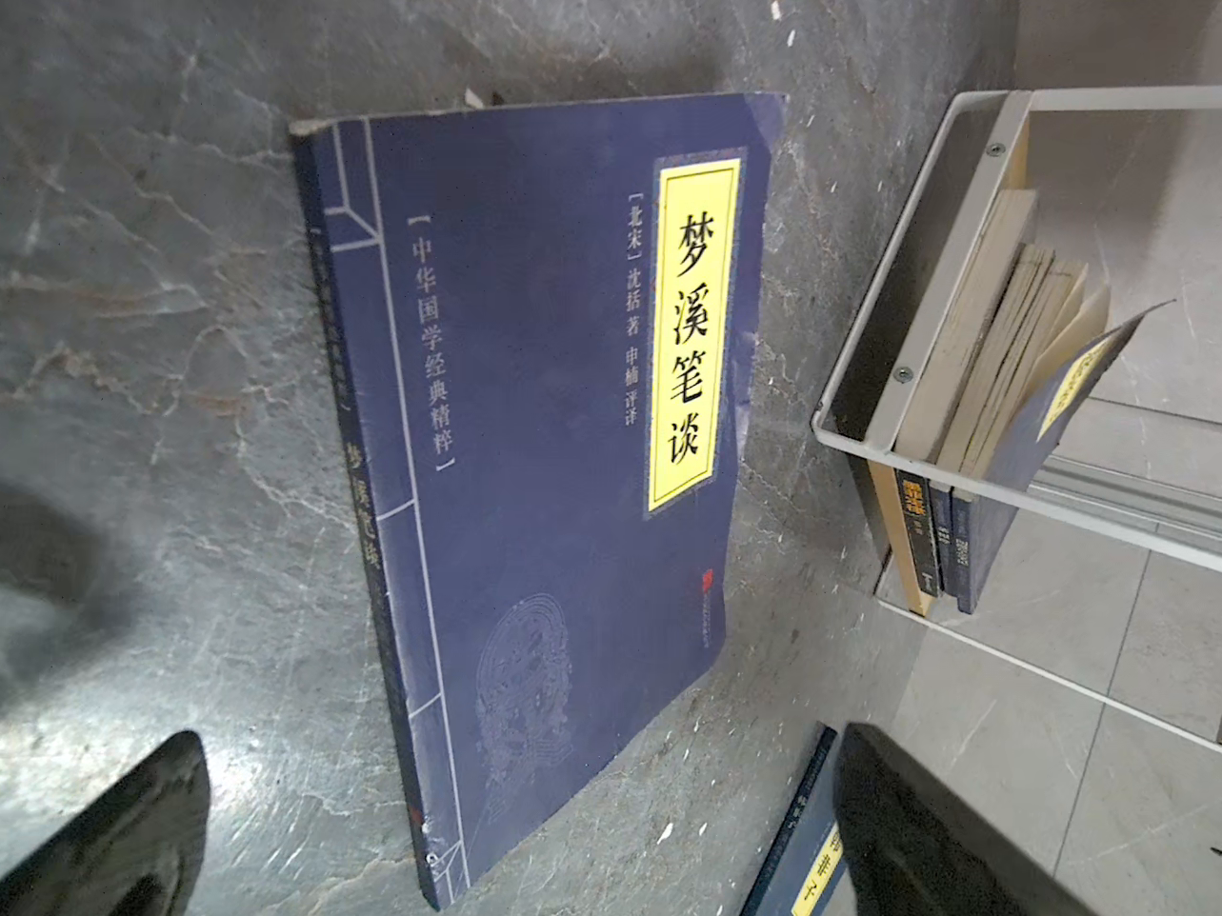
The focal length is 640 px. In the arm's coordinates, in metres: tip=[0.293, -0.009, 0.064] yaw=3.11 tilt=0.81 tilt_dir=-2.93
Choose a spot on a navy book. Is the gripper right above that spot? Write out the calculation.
Navy book: pixel (536, 248)
Spot straight below the gripper: (325, 615)
Gap right in the picture ≈ 0.048 m
Gap up in the picture ≈ 0.068 m
Picture right, in the arm's axes = (cos(yaw), sin(yaw)) = (cos(3.11), sin(3.11)) = (-1.000, 0.032)
Picture up, in the arm's axes = (-sin(yaw), cos(yaw)) = (-0.032, -1.000)
Move = gap right × picture right + gap up × picture up = 0.048 × (-1.000, 0.032) + 0.068 × (-0.032, -1.000) = (-0.050, -0.066) m
New position = tip + move = (0.293, -0.009) + (-0.050, -0.066) = (0.243, -0.075) m
Distance to move = √((-0.050)² + (-0.066)²) = 0.083 m
Lined up (within 0.02 m)? 0.083 ≥ 0.02, so no
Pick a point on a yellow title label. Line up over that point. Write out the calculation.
Yellow title label: pixel (1082, 367)
Spot straight below the gripper: (325, 615)
Gap right in the picture ≈ 0.367 m
Gap up in the picture ≈ 0.003 m
Picture right, in the arm's axes = (cos(yaw), sin(yaw)) = (cos(3.11), sin(3.11)) = (-1.000, 0.032)
Picture up, in the arm's axes = (-sin(yaw), cos(yaw)) = (-0.032, -1.000)
Move = gap right × picture right + gap up × picture up = 0.367 × (-1.000, 0.032) + 0.003 × (-0.032, -1.000) = (-0.367, 0.009) m
New position = tip + move = (0.293, -0.009) + (-0.367, 0.009) = (-0.074, 0.000) m
Distance to move = √((-0.367)² + 0.009²) = 0.367 m
Lined up before moving (within 0.02 m)? 0.367 ≥ 0.02, so no
